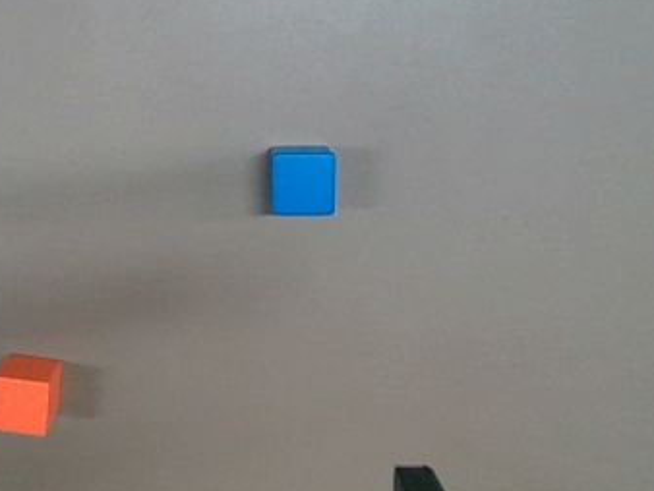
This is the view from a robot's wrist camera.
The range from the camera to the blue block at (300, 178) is 58.6 cm.
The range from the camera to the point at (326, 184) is 58.8 cm.
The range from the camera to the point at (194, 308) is 65.2 cm.
